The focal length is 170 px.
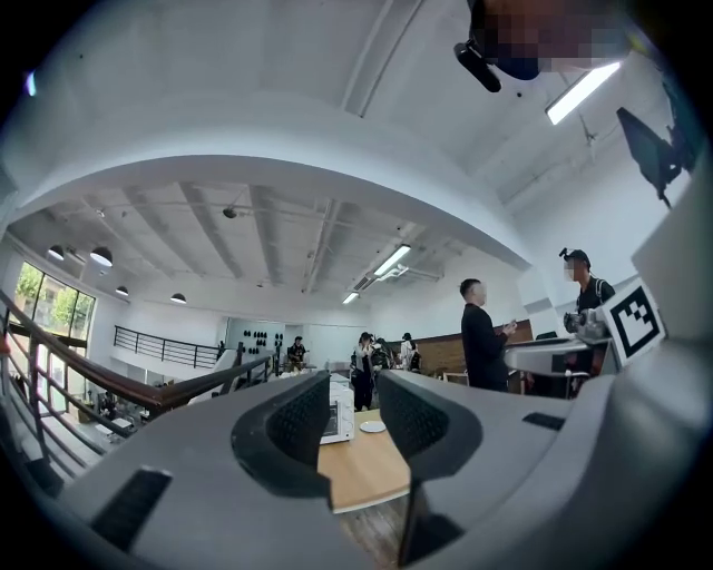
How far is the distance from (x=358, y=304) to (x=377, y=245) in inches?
149.08

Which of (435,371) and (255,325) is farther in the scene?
(255,325)

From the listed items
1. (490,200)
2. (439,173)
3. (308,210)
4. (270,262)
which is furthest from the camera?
(270,262)

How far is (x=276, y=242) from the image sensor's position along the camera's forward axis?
382.0 centimetres

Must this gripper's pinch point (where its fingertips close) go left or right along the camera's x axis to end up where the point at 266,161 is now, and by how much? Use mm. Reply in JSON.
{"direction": "left", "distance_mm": 492}

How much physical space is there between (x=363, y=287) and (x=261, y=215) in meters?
2.996

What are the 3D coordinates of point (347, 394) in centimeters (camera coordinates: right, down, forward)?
(-3.7, 51.6, 73.3)

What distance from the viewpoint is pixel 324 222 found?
114.31 inches

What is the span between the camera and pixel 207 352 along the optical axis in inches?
187.43

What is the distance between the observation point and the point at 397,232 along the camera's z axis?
128.83 inches

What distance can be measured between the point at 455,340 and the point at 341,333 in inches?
170.44

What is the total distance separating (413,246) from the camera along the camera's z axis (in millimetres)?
3024

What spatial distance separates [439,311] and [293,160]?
4.076 meters

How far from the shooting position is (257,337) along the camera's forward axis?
5.870 meters

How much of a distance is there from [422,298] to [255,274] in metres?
5.671

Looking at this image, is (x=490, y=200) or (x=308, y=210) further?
(x=308, y=210)

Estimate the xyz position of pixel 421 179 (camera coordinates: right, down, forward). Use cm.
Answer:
(53.3, -86.8, 115.2)

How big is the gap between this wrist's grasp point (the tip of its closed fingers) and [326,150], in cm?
122.7

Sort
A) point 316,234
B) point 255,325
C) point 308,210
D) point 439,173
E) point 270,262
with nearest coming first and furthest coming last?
point 439,173 → point 308,210 → point 316,234 → point 270,262 → point 255,325

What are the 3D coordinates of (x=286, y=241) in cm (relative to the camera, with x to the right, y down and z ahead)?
(-163.0, -113.7, 378.9)

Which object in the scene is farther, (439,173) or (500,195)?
(500,195)

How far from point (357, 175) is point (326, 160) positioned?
20.2 cm

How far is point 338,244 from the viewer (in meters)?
3.819

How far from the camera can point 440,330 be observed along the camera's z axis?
368.4 centimetres

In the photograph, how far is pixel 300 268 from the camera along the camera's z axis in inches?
200.73

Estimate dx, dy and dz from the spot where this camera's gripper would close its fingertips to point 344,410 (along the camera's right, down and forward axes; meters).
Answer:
(-0.056, 0.536, 0.594)

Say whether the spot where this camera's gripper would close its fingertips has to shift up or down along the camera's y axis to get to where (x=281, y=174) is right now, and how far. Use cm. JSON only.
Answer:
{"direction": "up", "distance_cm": 71.9}
